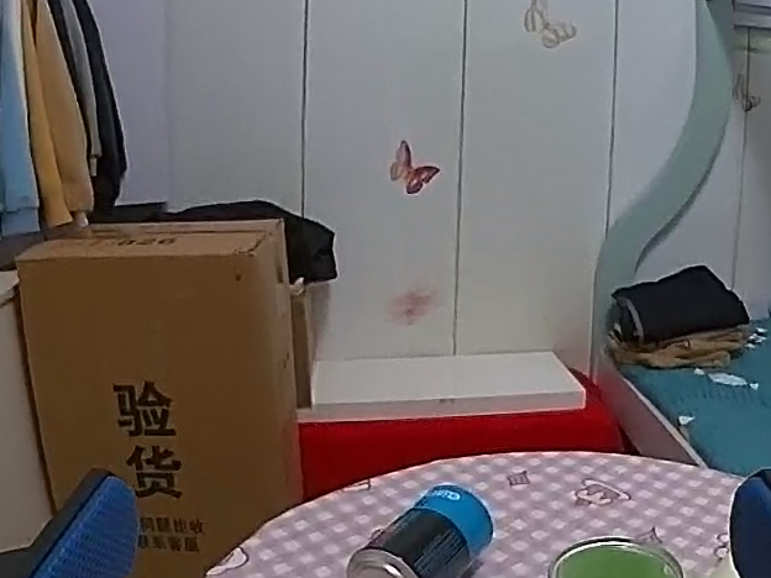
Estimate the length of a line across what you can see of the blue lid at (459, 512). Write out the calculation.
Real size ~ 5.8 cm
Edges: (432, 489), (491, 538)
Size in the image = sqrt((491 - 432)**2 + (538 - 489)**2) = 77 px
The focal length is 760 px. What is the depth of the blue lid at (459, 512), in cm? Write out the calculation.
Distance = focal length * real size / size in the image = 760 * 5.8 / 77 = 57.2 cm
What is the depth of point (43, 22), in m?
1.296
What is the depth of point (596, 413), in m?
1.695
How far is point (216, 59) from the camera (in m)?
1.777
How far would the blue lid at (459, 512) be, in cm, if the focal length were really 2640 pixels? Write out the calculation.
Distance = focal length * real size / size in the image = 2640 * 5.8 / 77 = 198.9 cm
